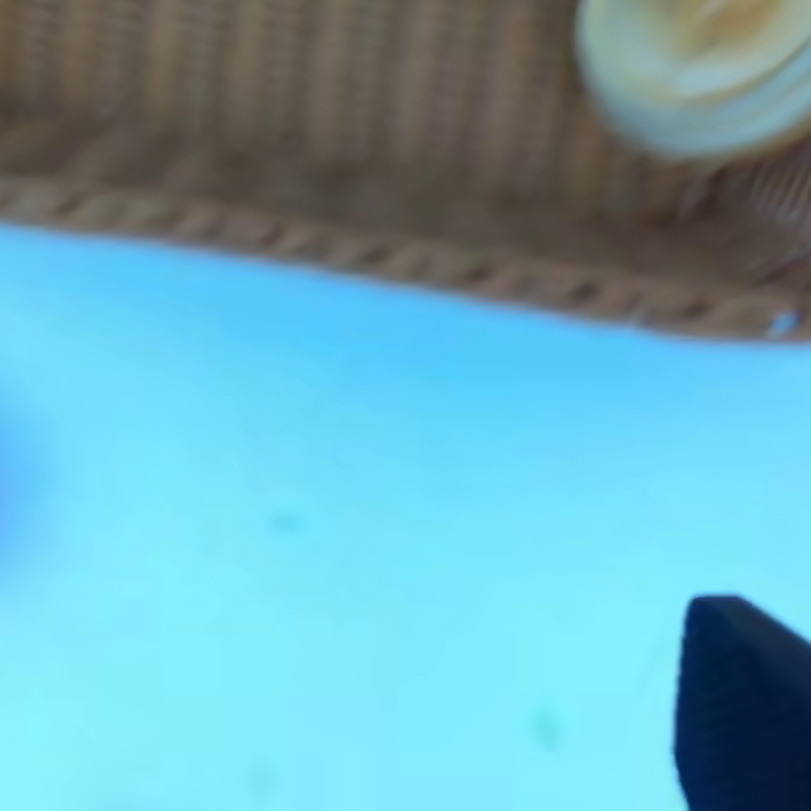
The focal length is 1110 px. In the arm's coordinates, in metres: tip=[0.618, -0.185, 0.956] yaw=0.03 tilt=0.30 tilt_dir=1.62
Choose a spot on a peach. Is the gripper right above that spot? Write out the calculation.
Peach: pixel (723, 28)
Going straight down, the gripper lands at: (297, 412)
Error right in the picture ≈ 0.108 m
Error up in the picture ≈ 0.103 m
Picture right, in the arm's axes = (cos(yaw), sin(yaw)) = (cos(0.03), sin(0.03)) = (1.000, 0.030)
Picture up, in the arm's axes = (-sin(yaw), cos(yaw)) = (-0.030, 1.000)
Move = error right × picture right + error up × picture up = 0.108 × (1.000, 0.030) + 0.103 × (-0.030, 1.000) = (0.105, 0.106) m
Goal = tip + move = (0.618, -0.185) + (0.105, 0.106) = (0.723, -0.079) m
Distance to move = √(0.105² + 0.106²) = 0.149 m
Lined up (within 0.02 m)? 0.149 ≥ 0.02, so no
